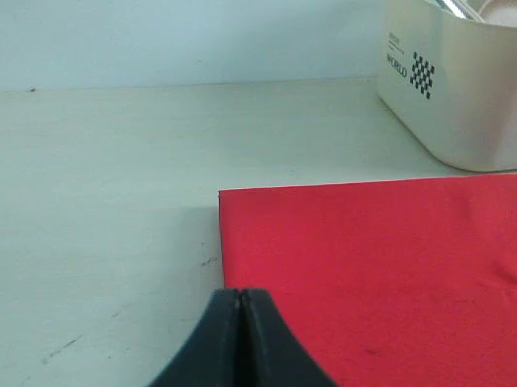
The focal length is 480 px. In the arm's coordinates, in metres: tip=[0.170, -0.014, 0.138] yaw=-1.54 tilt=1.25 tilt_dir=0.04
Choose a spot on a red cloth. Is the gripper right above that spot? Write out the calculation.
Red cloth: pixel (413, 286)
Going straight down, the gripper lands: below the picture
Gap right in the picture ≈ 0.117 m
Gap up in the picture ≈ 0.152 m
Picture right, in the arm's axes = (cos(yaw), sin(yaw)) = (cos(-1.54), sin(-1.54)) = (0.031, -1.000)
Picture up, in the arm's axes = (-sin(yaw), cos(yaw)) = (1.000, 0.031)
Move = gap right · picture right + gap up · picture up = 0.117 · (0.031, -1.000) + 0.152 · (1.000, 0.031) = (0.156, -0.112) m
New position = tip + move = (0.170, -0.014) + (0.156, -0.112) = (0.326, -0.126) m
Distance to move = √(0.156² + (-0.112)²) = 0.192 m
Lined up (within 0.02 m)? 0.192 ≥ 0.02, so no
